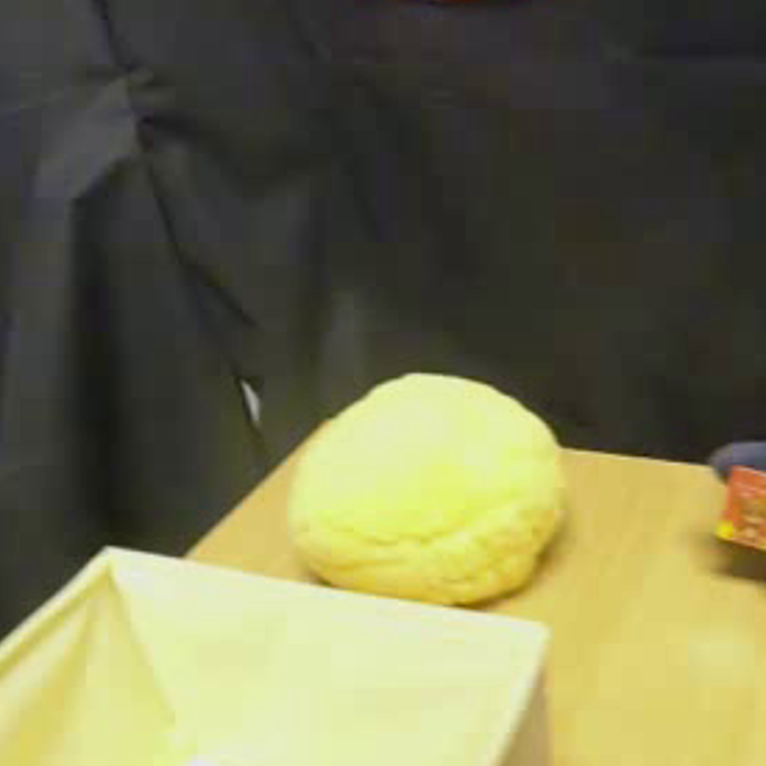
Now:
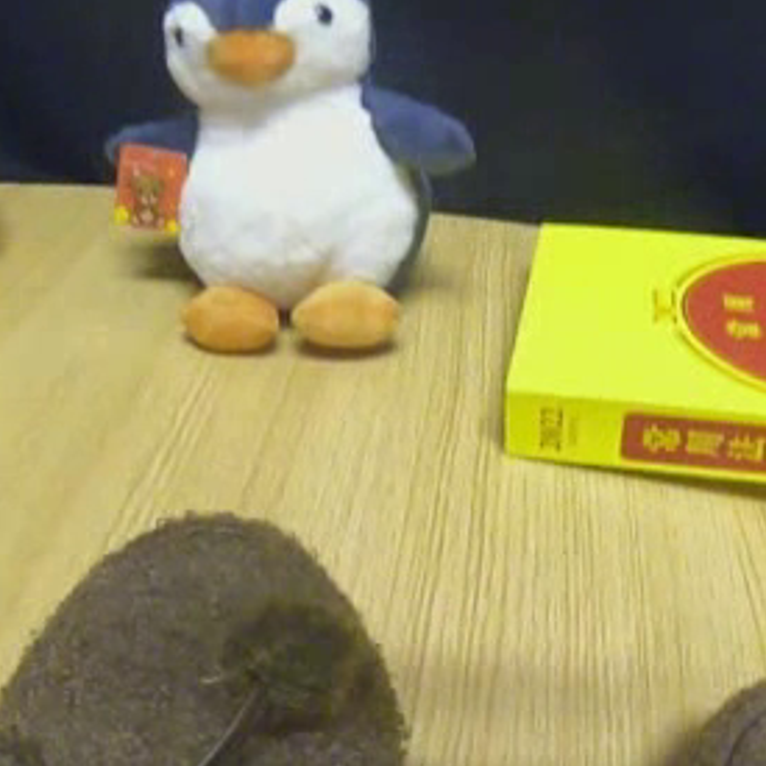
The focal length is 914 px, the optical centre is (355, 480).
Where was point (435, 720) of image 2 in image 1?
out of view
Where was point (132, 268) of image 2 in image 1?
[708, 564]
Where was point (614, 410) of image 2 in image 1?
out of view
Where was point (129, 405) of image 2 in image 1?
[749, 716]
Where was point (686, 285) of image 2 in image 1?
out of view
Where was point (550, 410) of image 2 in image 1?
out of view
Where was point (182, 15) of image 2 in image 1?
out of view
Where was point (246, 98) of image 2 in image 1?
out of view
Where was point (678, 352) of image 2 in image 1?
out of view
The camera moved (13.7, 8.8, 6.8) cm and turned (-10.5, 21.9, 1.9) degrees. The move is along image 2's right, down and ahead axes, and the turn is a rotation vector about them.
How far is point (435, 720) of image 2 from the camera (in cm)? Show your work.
Match in image 1: out of view, so can't triangulate
Estimated depth ≈ 29.8 cm
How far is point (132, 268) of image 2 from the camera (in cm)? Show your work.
Match in image 1: (708, 564)
Lens distortion: too large to triangulate
Estimated depth ≈ 51.7 cm
